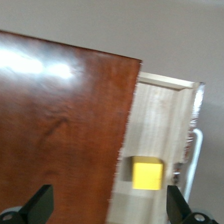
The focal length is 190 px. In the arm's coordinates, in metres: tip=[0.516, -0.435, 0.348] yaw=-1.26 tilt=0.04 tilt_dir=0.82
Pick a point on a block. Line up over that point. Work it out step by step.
Block: at (147, 173)
Going straight down, the gripper lands at: (117, 156)
Offset right in the picture ≈ 0.051 m
Offset up in the picture ≈ -0.043 m
Picture right, in the arm's axes = (cos(yaw), sin(yaw)) = (cos(-1.26), sin(-1.26)) = (0.306, -0.952)
Picture up, in the arm's axes = (-sin(yaw), cos(yaw)) = (0.952, 0.306)
Move = offset right · picture right + offset up · picture up = 0.051 · (0.306, -0.952) + (-0.043) · (0.952, 0.306) = (-0.025, -0.062) m
Target = tip + move = (0.516, -0.435) + (-0.025, -0.062) = (0.491, -0.497) m
Length of the move = √((-0.025)² + (-0.062)²) = 0.067 m
Lined up already (within 0.02 m)? 0.067 ≥ 0.02, so no
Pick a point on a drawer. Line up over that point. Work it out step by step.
Drawer: at (157, 115)
Going straight down, the gripper lands at: (117, 156)
Offset right in the picture ≈ 0.079 m
Offset up in the picture ≈ 0.062 m
Picture right, in the arm's axes = (cos(yaw), sin(yaw)) = (cos(-1.26), sin(-1.26)) = (0.306, -0.952)
Picture up, in the arm's axes = (-sin(yaw), cos(yaw)) = (0.952, 0.306)
Move = offset right · picture right + offset up · picture up = 0.079 · (0.306, -0.952) + 0.062 · (0.952, 0.306) = (0.083, -0.056) m
Target = tip + move = (0.516, -0.435) + (0.083, -0.056) = (0.599, -0.491) m
Length of the move = √(0.083² + (-0.056)²) = 0.100 m
Lined up already (within 0.02 m)? 0.100 ≥ 0.02, so no
